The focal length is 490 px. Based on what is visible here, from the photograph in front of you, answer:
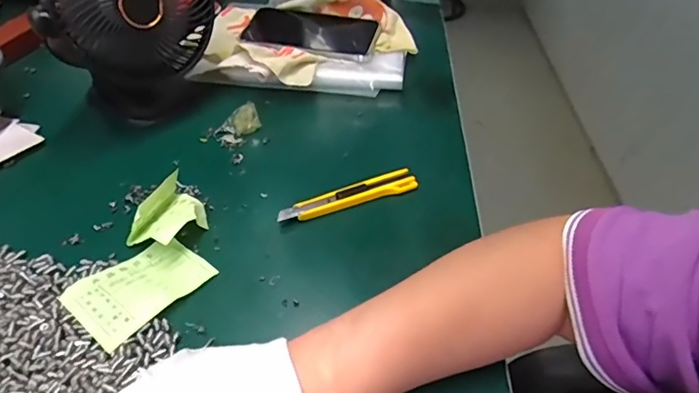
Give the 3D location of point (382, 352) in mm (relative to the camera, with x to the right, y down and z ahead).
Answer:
(18, 86, 267)

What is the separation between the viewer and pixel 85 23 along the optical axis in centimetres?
45.0

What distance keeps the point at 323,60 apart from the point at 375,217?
23.0 centimetres

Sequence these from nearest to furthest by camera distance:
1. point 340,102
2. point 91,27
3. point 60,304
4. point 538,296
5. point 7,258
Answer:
point 538,296 < point 60,304 < point 7,258 < point 91,27 < point 340,102

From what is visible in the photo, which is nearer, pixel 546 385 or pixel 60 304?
pixel 60 304

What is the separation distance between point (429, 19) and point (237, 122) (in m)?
0.400

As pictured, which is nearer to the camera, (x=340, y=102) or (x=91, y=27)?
(x=91, y=27)

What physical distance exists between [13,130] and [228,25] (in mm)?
280

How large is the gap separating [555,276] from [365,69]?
13.48 inches

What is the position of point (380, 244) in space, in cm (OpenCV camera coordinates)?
(2.7, 4.1, 42.5)

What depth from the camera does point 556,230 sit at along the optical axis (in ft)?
1.069

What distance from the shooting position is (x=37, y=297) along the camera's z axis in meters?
0.351

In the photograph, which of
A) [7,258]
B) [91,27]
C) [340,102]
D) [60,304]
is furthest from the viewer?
[340,102]

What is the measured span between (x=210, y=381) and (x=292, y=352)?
0.147ft

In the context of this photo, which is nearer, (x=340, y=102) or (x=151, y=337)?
(x=151, y=337)

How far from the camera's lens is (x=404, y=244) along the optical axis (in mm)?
428

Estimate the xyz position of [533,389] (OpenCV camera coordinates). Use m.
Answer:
(0.182, 0.192, 0.485)

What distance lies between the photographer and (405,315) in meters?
0.289

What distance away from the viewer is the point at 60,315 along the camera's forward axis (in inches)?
13.44

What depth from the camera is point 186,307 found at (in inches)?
14.04

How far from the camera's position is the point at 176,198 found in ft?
1.409

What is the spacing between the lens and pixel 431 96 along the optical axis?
1.915 ft

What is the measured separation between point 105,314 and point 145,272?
46 millimetres
